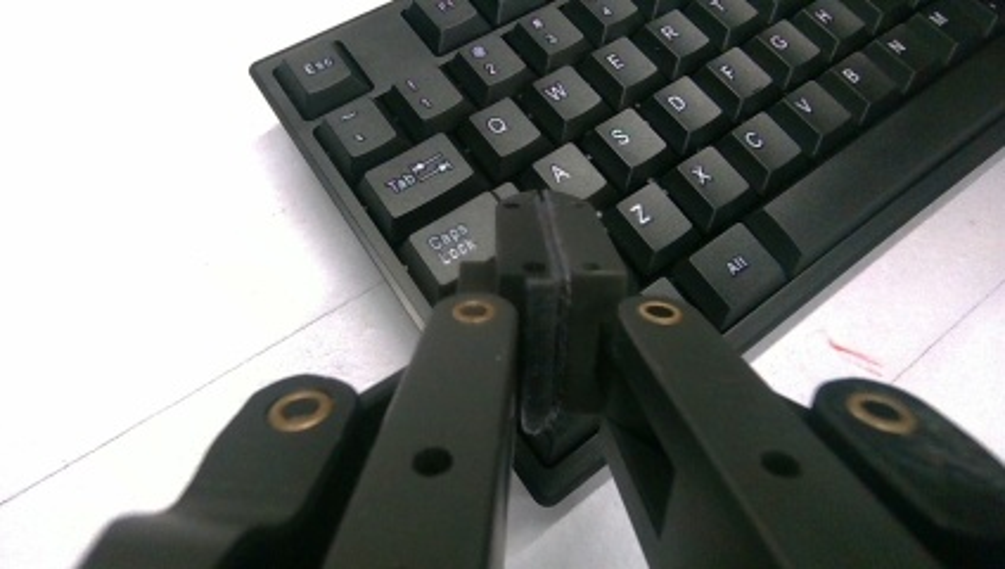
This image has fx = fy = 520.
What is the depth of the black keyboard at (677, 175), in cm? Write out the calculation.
Physical size ≈ 16.0 cm
Edges: (318, 175), (961, 175)
Apparent size = 961 - 318 = 643 px
Depth = focal length × physical size / apparent size = 520 × 16.0 / 643 = 12.9 cm
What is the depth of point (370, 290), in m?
0.127
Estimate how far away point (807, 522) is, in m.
0.046
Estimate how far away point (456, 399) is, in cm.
6.0
